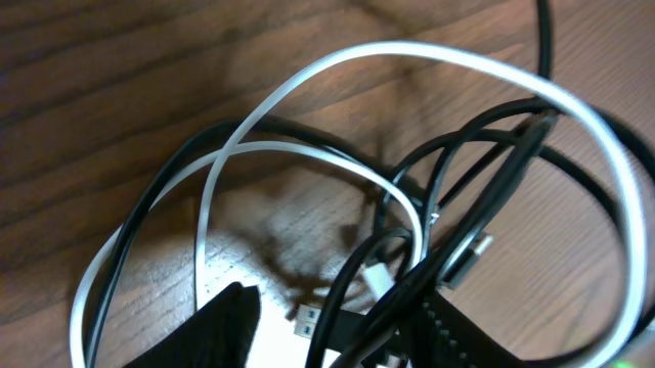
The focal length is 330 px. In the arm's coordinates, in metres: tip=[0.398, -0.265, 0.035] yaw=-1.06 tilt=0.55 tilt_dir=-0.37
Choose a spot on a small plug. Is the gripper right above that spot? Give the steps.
Small plug: pixel (306, 319)
Where the gripper would land: (283, 258)
Gap right in the image: about 0.009 m
Gap up in the image: about -0.027 m
Image right, in the arm's axes = (cos(yaw), sin(yaw)) = (cos(-1.06), sin(-1.06)) = (0.489, -0.872)
Image up, in the arm's axes = (-sin(yaw), cos(yaw)) = (0.872, 0.489)
Move = gap right * image right + gap up * image up = 0.009 * (0.489, -0.872) + (-0.027) * (0.872, 0.489) = (-0.019, -0.021) m
Goal = tip + move = (0.398, -0.265) + (-0.019, -0.021) = (0.379, -0.286) m
Length of the move = sqrt((-0.019)^2 + (-0.021)^2) = 0.028 m
Lined up (within 0.02 m)? 0.028 >= 0.02, so no
